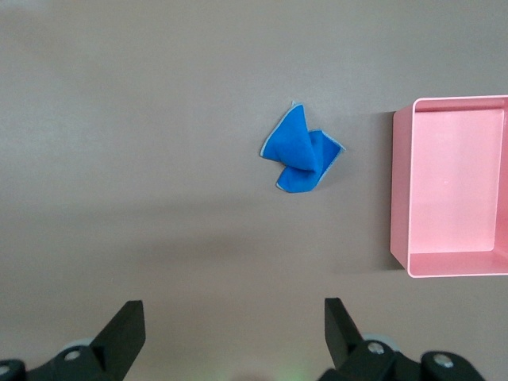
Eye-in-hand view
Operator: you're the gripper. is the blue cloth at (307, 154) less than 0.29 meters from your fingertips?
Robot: no
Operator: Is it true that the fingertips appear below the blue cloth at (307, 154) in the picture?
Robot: yes
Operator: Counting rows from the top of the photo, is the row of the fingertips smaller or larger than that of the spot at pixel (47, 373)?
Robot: smaller
